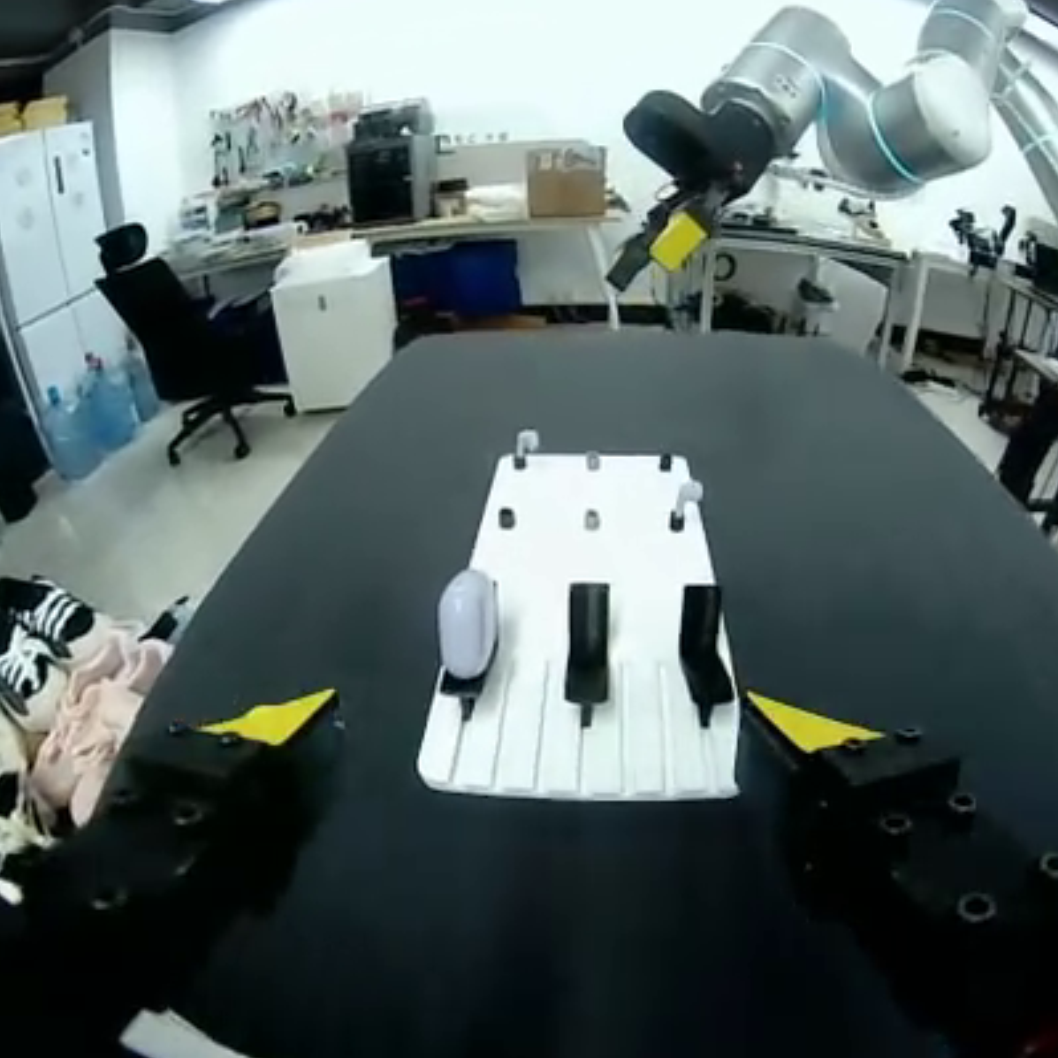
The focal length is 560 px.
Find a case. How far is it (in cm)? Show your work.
Pixel: (462, 619)
Edges: (468, 568), (468, 680)
Size in the image = 680 - 568 = 112 px
Physical size ≈ 5.5 cm
Distance from the camera = focal length * physical size / size in the image = 560 * 5.5 / 112 = 27.5 cm
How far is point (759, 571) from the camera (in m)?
0.36
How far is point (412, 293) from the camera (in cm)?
271.7
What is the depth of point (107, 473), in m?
2.12
